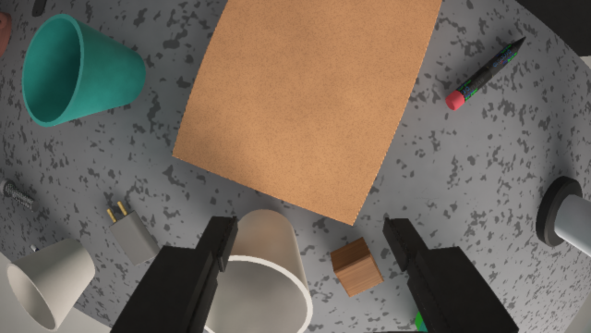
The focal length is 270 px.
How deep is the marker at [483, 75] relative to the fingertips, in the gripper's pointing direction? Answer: Along the tool axis, the marker at [483, 75] sits beyond the tool tip by 0.078m.
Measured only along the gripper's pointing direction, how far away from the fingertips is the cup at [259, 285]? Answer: The axial distance from the jaws to the cup at [259, 285] is 0.034m.
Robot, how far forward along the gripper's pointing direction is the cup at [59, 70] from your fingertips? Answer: For the fingertips to be even with the cup at [59, 70], the arm must advance 0.039m.
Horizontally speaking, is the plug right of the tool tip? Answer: no
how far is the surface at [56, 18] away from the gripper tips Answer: Distance from the fingertips to the surface at [56, 18]: 0.207m.
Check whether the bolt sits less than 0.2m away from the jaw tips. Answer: no
